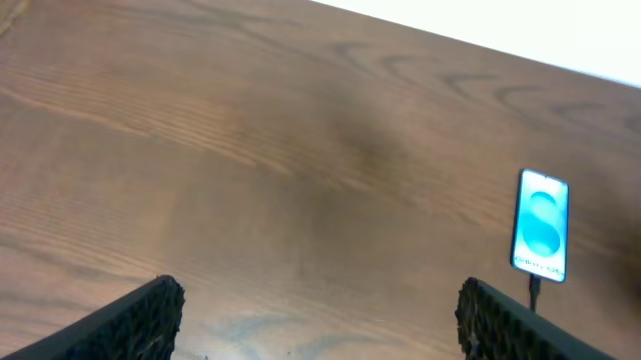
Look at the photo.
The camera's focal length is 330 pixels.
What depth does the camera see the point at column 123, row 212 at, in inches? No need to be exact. ~17 in
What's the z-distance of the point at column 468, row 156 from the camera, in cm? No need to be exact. ~51 cm
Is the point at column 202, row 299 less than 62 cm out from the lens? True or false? true
